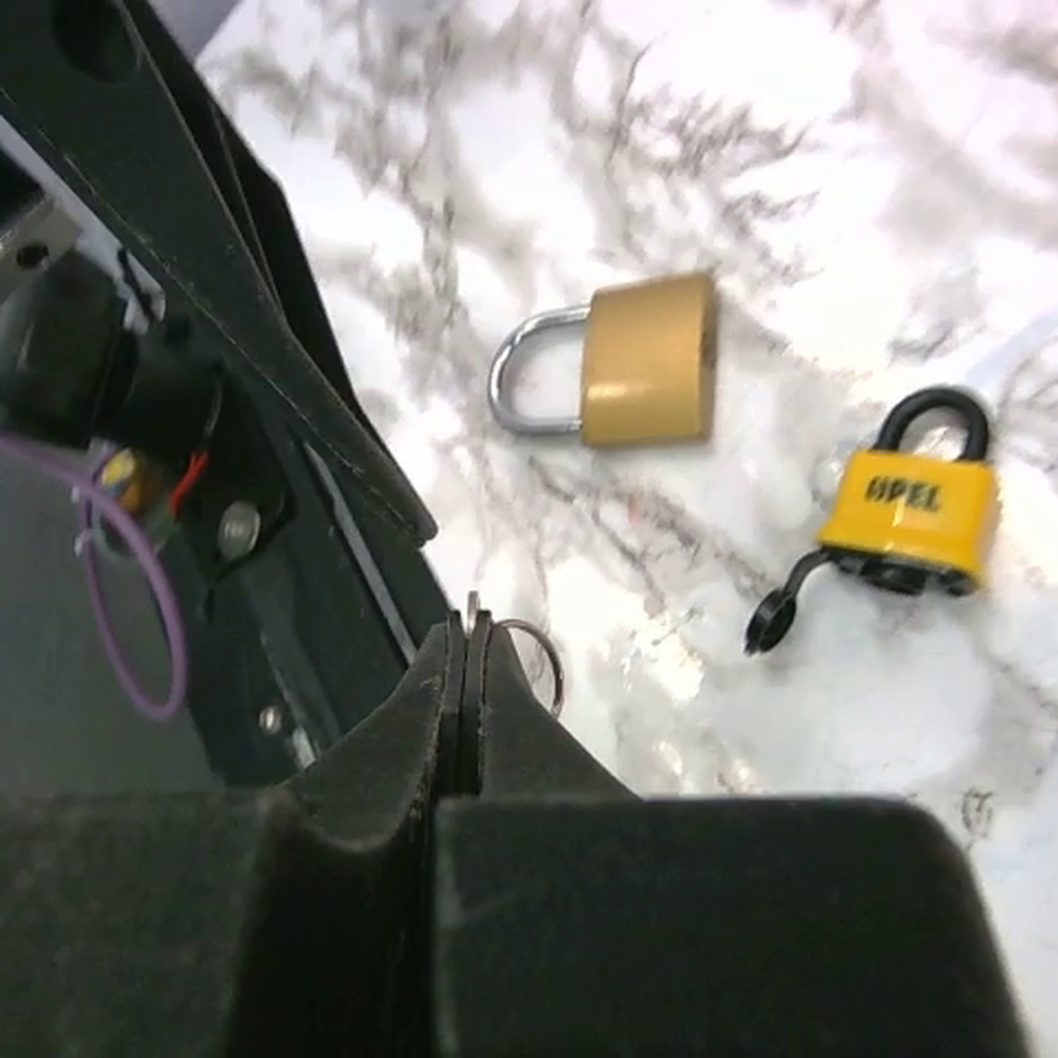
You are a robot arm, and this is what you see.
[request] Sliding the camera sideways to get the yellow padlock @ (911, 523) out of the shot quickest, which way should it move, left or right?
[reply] left
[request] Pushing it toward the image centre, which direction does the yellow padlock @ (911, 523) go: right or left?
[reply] left
